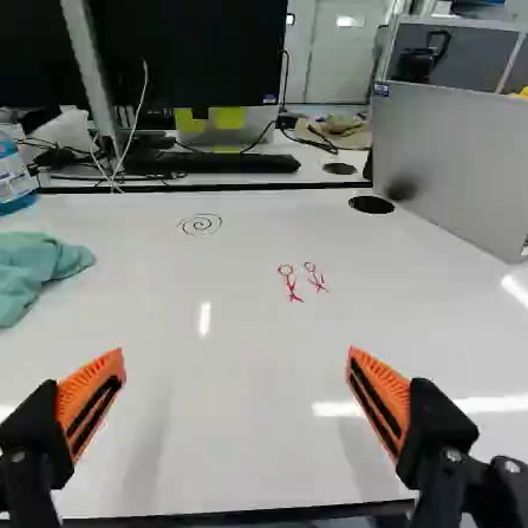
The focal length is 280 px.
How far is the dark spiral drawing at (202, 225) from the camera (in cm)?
50.9
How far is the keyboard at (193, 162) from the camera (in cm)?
69.7
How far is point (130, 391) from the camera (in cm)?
24.6
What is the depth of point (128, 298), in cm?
35.3
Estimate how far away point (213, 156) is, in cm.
73.7
